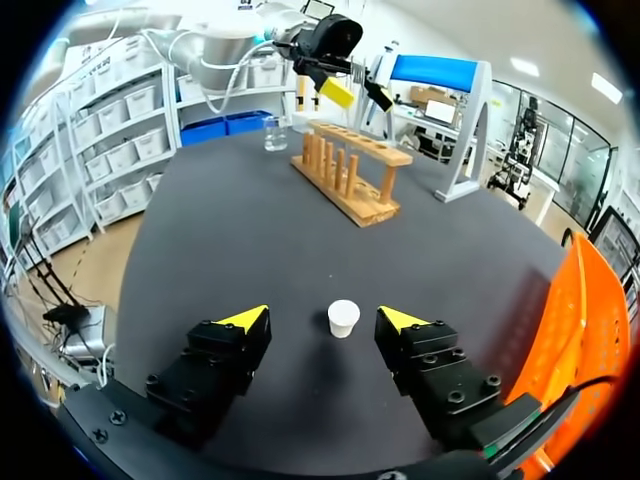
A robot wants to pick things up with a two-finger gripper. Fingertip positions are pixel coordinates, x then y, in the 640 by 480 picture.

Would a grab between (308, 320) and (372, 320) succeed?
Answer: Yes

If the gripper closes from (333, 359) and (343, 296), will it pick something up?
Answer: Yes

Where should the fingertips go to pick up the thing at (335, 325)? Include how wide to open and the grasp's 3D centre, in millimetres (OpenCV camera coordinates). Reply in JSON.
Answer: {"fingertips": [[313, 324], [368, 326]], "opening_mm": 42, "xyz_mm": [12, 69, 147]}

